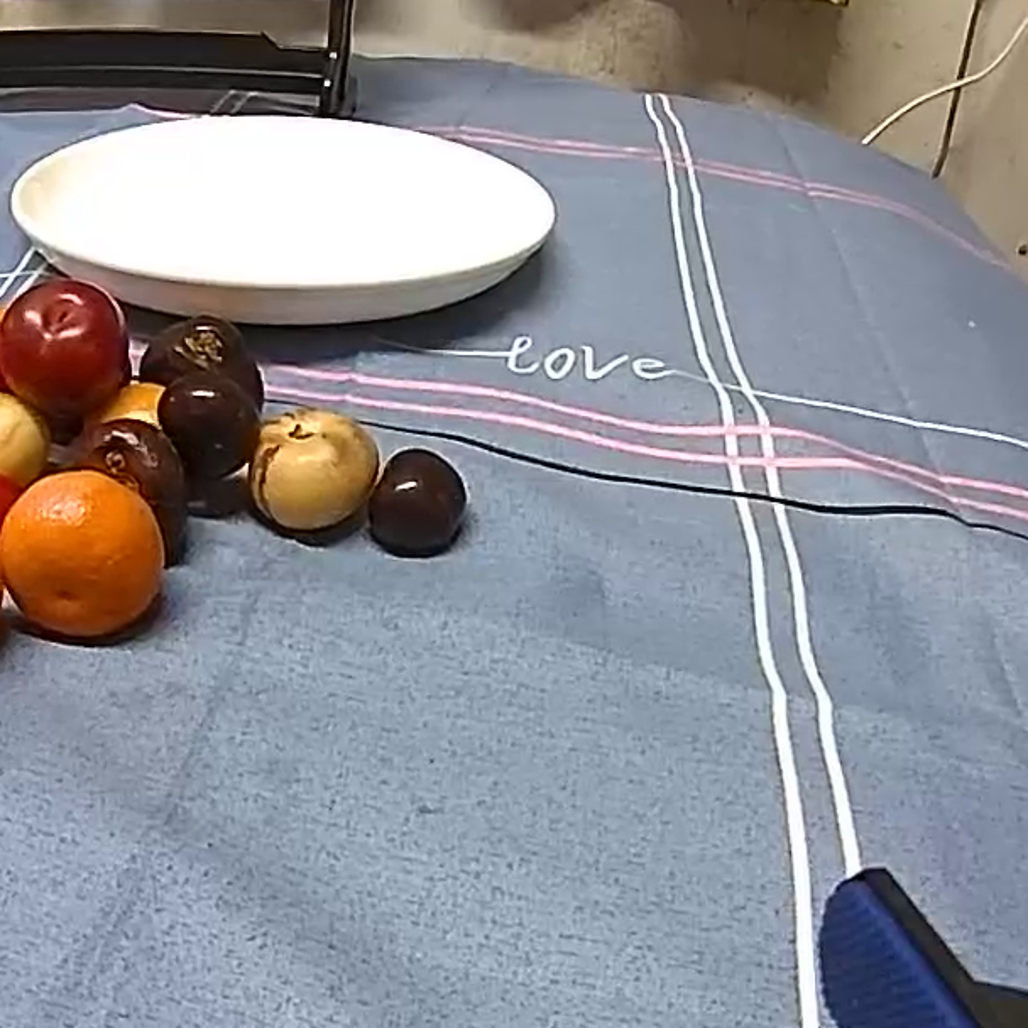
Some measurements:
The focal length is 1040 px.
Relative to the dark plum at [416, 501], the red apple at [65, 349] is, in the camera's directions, 10.4 centimetres left, 4.5 centimetres up and 1.3 centimetres back.
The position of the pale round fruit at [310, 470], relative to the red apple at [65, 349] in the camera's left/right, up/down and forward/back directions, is 7.3 centimetres right, 3.6 centimetres down and 0.9 centimetres forward.
